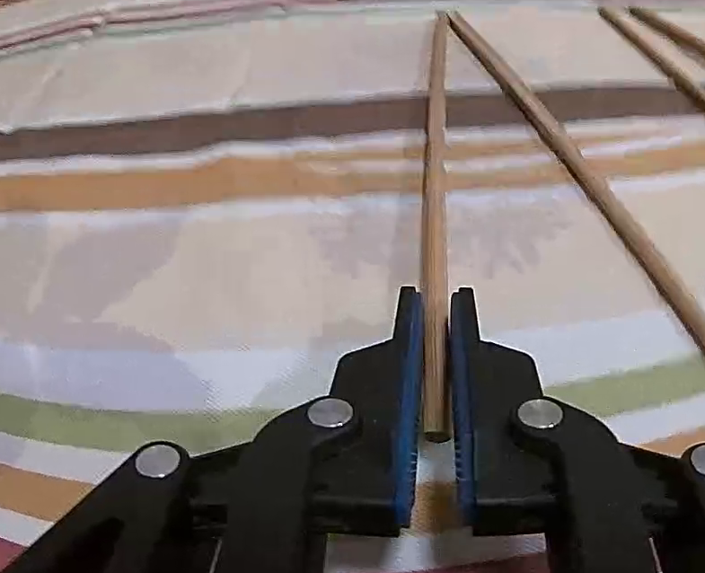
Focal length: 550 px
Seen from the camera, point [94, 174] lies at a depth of 20.0 cm.
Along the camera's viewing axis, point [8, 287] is 16.3 cm out.
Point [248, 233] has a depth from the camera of 17.3 cm.
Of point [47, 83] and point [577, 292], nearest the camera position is point [577, 292].
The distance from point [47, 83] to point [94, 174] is 11.2 cm.
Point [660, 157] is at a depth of 18.2 cm.
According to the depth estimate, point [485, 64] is 23.3 cm from the camera.
